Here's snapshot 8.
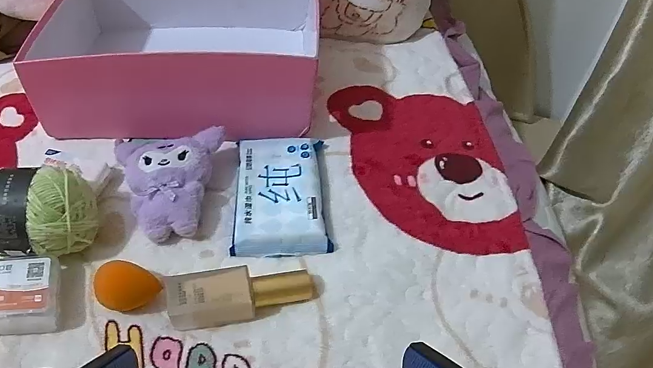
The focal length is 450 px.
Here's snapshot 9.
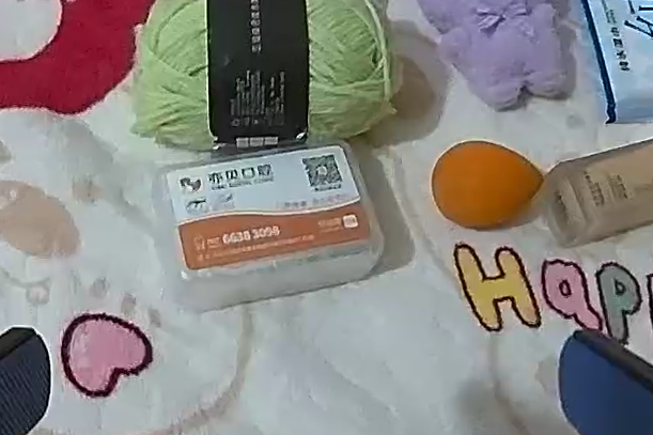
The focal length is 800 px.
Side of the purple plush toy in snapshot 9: right.
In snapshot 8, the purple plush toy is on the left.
